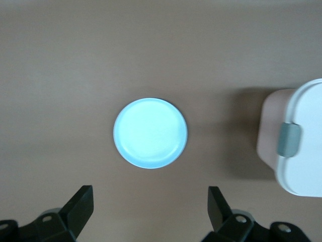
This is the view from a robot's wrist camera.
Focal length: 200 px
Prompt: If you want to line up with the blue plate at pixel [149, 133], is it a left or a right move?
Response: left

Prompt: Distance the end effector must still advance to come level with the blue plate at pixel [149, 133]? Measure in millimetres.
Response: approximately 349 mm

